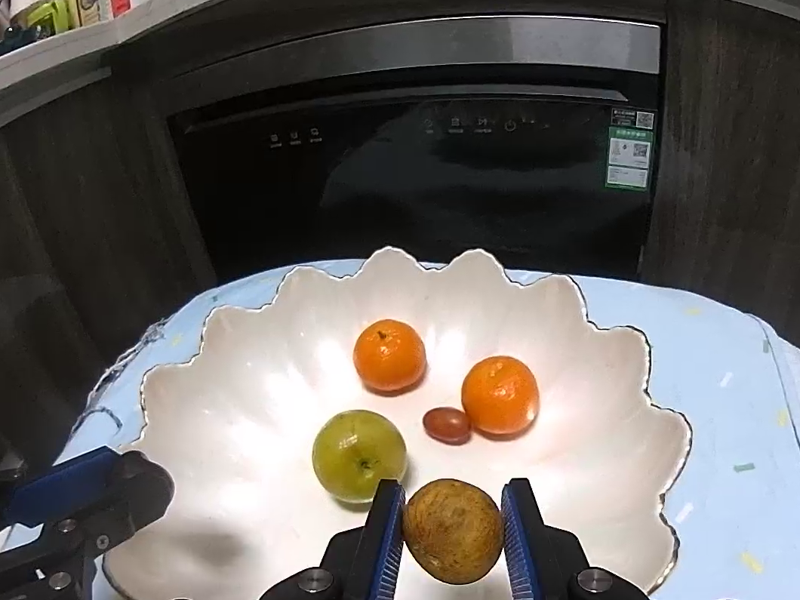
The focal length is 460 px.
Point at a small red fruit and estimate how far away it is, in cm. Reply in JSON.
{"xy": [447, 425], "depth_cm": 25.7}
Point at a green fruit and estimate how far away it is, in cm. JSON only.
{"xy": [359, 455], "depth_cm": 21.4}
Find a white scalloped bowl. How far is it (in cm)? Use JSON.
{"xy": [204, 391], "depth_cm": 25.7}
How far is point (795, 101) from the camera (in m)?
0.301
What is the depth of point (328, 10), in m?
0.349
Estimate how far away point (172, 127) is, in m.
0.465
